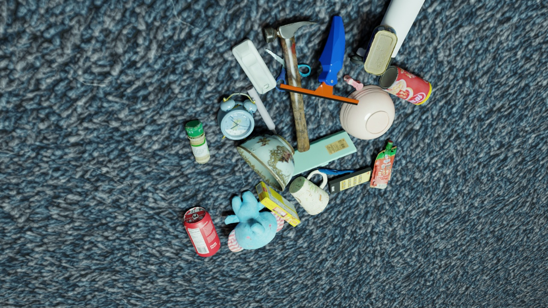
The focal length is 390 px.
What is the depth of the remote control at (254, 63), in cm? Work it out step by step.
Edge pixels: (239, 43), (269, 90)
Actual size across the view ≈ 12.7 cm
Size in the image = √((269 − 239)² + (90 − 43)²) = 56 px
Distance from the camera = focal length × actual size ÷ size in the image = 390 × 12.7 ÷ 56 = 88.4 cm
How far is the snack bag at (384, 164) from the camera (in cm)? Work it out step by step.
Edge pixels: (389, 140), (378, 188)
Actual size across the view ≈ 14.6 cm
Size in the image = √((389 − 378)² + (188 − 140)²) = 49 px
Distance from the camera = focal length × actual size ÷ size in the image = 390 × 14.6 ÷ 49 = 116.2 cm
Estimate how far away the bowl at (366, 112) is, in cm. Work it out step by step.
Edge pixels: (339, 112), (394, 112)
Actual size across the view ≈ 14.5 cm
Size in the image = 394 − 339 = 55 px
Distance from the camera = focal length × actual size ÷ size in the image = 390 × 14.5 ÷ 55 = 102.8 cm
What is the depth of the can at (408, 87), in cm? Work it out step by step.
Edge pixels: (381, 75), (429, 96)
Actual size across the view ≈ 13.4 cm
Size in the image = √((429 − 381)² + (96 − 75)²) = 52 px
Distance from the camera = focal length × actual size ÷ size in the image = 390 × 13.4 ÷ 52 = 100.5 cm
